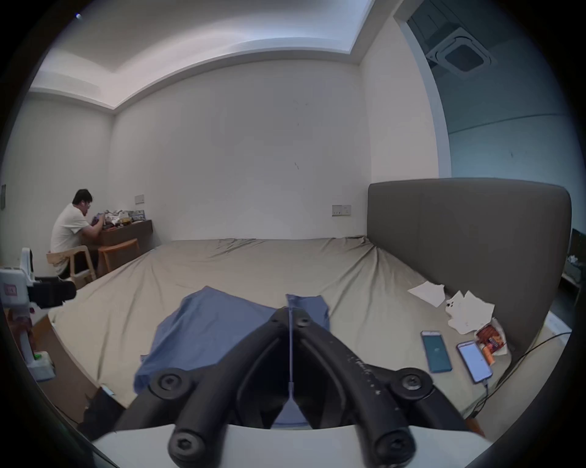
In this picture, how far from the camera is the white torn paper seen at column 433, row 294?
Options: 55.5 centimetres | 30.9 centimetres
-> 55.5 centimetres
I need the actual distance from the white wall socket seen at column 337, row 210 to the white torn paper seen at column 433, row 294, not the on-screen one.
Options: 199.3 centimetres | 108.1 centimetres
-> 108.1 centimetres
